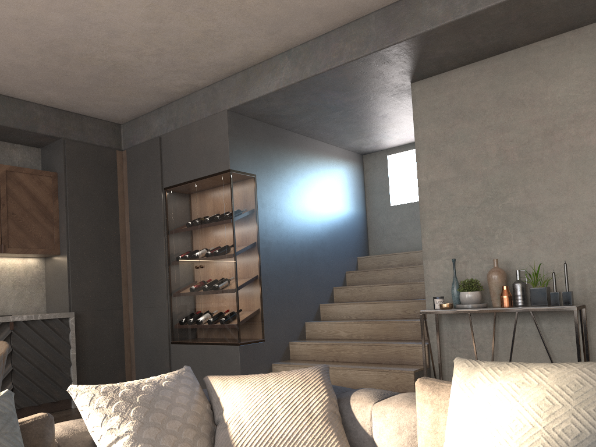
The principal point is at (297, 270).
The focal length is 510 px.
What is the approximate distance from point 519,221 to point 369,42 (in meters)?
1.74

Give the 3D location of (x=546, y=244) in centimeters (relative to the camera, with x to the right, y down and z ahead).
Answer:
(181, -19, 375)

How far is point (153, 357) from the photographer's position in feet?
17.9

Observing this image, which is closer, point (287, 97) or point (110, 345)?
point (287, 97)

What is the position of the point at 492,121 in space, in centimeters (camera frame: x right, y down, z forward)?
(151, -116, 399)

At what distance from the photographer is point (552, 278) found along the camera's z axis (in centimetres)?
373

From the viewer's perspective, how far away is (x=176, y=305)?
17.3ft

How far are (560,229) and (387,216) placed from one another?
289 cm

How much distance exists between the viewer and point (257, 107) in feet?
15.7

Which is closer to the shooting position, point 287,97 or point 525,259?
point 525,259

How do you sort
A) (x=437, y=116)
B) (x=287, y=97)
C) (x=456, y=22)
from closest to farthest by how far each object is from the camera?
(x=456, y=22) → (x=437, y=116) → (x=287, y=97)

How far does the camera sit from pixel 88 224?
544 centimetres

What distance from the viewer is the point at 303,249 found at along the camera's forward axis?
553 cm

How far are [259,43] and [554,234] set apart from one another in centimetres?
273

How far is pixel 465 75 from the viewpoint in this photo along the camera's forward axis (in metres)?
4.13

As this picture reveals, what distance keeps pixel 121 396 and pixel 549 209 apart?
3.27 metres

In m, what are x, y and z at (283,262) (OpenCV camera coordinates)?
(-0.15, -0.08, 5.26)

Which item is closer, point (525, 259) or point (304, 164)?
point (525, 259)

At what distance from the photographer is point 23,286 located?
5.37 m

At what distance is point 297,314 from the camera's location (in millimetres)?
5367

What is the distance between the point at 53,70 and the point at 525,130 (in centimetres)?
393

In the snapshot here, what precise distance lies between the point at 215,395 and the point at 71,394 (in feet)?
1.66

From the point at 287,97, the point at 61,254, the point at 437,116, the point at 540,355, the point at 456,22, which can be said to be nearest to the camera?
the point at 456,22
